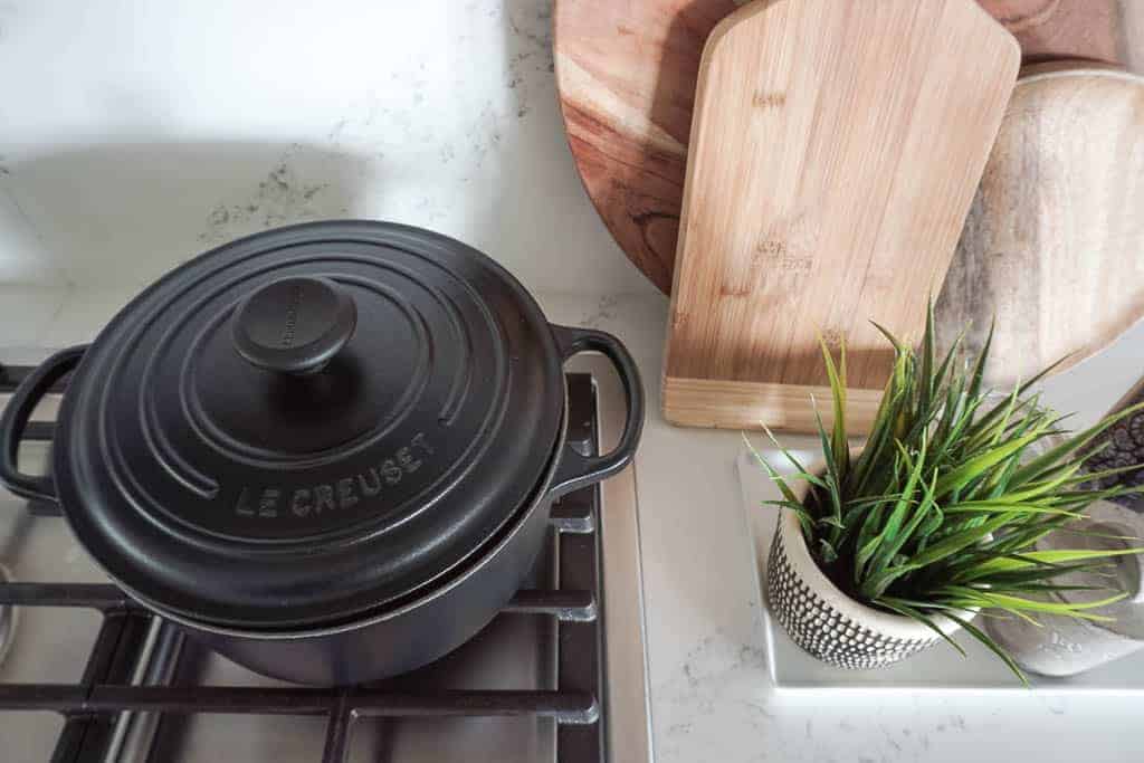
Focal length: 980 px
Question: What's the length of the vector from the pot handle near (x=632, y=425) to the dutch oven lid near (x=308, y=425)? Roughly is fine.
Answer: Roughly 159mm.

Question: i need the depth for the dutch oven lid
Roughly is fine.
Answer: Roughly 444mm.

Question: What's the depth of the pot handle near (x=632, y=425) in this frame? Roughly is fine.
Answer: Roughly 496mm.

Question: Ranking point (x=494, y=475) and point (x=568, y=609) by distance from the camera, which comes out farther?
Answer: Point (x=568, y=609).

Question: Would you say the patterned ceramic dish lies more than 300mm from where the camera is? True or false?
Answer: True.

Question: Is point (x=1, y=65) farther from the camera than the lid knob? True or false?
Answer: True.

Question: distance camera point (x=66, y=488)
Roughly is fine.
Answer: Roughly 441mm.

